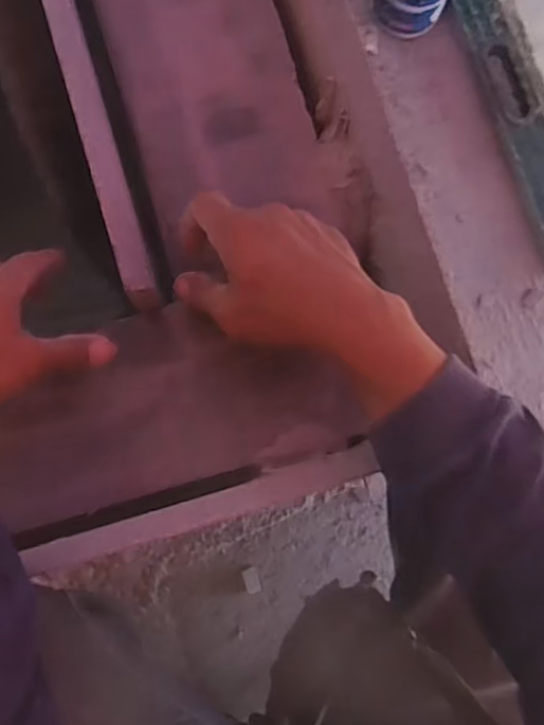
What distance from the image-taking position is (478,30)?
93.4 cm

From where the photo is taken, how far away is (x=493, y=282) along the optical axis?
88.6 centimetres

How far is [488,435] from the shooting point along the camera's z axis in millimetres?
353

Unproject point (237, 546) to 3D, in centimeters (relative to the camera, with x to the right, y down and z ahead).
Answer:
(-4.6, 24.5, 79.1)

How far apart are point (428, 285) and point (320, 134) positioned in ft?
0.558

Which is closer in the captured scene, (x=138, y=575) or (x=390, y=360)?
(x=390, y=360)

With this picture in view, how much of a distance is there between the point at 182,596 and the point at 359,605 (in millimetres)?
332

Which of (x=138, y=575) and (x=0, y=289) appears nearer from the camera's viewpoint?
(x=0, y=289)

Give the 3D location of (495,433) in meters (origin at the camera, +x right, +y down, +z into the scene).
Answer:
(0.123, 0.041, 0.355)

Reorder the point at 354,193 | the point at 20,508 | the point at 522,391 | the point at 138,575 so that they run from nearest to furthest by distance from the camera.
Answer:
the point at 20,508 < the point at 354,193 < the point at 138,575 < the point at 522,391

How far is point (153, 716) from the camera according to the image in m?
0.398

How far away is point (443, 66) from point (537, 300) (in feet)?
1.160

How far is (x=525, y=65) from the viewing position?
932mm

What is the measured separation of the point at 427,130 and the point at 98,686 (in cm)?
82.3

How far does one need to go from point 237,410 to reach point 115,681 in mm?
213

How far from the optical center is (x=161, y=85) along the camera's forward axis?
512mm

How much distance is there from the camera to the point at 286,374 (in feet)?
1.569

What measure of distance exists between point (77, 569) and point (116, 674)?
1.355 feet

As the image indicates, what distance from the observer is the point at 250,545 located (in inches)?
31.24

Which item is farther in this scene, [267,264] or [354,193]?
[354,193]

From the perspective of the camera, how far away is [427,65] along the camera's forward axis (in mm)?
938

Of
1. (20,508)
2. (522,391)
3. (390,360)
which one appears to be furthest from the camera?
(522,391)

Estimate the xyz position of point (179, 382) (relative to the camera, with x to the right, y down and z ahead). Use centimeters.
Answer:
(-7.2, 1.6, 46.5)
